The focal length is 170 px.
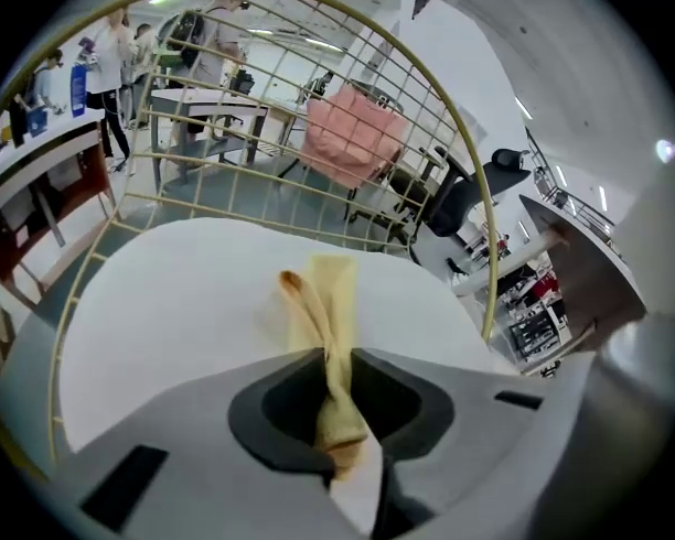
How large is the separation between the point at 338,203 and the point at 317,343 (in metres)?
1.367

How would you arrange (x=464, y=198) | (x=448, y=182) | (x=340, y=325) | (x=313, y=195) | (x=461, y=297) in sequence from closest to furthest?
(x=340, y=325) < (x=461, y=297) < (x=448, y=182) < (x=464, y=198) < (x=313, y=195)

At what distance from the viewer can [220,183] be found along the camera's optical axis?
0.810m

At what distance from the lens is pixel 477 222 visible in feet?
8.515

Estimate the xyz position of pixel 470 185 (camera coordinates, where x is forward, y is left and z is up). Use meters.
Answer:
(0.853, -0.888, 0.562)

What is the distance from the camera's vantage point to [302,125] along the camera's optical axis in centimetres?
146.4

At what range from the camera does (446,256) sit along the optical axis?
197.7cm

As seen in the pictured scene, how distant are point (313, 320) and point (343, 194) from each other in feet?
5.205

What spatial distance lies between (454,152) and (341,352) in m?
3.561

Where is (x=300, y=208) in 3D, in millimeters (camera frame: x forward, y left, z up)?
(1047, 246, 408)

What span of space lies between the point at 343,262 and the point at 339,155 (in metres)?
1.029

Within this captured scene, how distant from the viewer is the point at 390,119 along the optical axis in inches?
41.08

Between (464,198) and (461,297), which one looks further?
(464,198)

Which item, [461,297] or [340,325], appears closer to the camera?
[340,325]

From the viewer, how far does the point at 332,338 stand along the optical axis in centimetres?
10.5

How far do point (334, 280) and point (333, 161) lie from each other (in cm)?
107.1

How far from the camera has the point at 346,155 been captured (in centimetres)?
87.6

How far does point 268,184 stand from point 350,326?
4.065 ft

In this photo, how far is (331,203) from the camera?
1278mm

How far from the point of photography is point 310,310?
11.3 cm

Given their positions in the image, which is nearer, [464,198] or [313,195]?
[464,198]

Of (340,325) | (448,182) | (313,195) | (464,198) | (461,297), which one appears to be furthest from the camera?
(313,195)

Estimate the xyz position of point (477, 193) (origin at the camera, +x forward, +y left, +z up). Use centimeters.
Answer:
(75.4, -82.9, 45.4)
